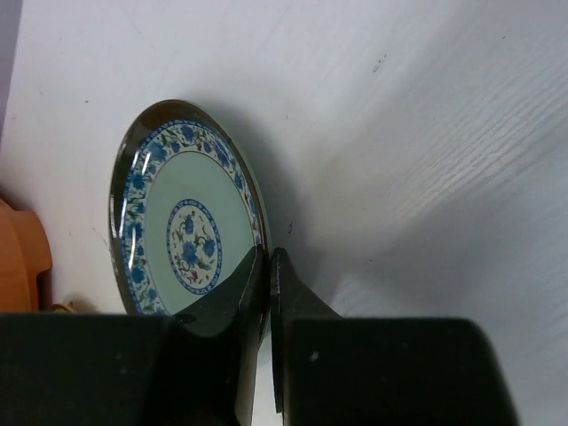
Prompt: Camera-to-spot at pixel (493,243) range? Use m. Roughly is fine. Answer in JSON.
Response: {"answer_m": 0.11}

Prompt: please estimate depth for the spot at pixel (135,298)
Use m. Roughly is fine. Answer in JSON.
Response: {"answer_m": 0.22}

Prompt: Estimate depth: the spot at pixel (51,73). Use m. Roughly is fine. Answer in JSON.
Response: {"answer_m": 0.30}

Prompt: Which lies at a shorter distance from the camera: the spot at pixel (297,138) or the spot at pixel (142,16)? Answer in JSON.
Response: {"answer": "spot at pixel (297,138)"}

Prompt: I want to know how far the spot at pixel (47,135) is from the camera. Use m. Roughly is fine. Answer in JSON.
Response: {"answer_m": 0.32}

Prompt: How distant is the spot at pixel (142,16) from the spot at pixel (297,138)? Use m. Roughly is fine. Answer in JSON.
Response: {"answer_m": 0.14}

Prompt: What depth does the camera see the spot at pixel (82,240) at? Use m. Roughly is fine. Answer in JSON.
Response: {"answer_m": 0.30}

Prompt: Give an estimate of the distance between the spot at pixel (135,298) and the spot at pixel (51,73). Use m. Roughly is fine. Answer in JSON.
Response: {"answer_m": 0.22}

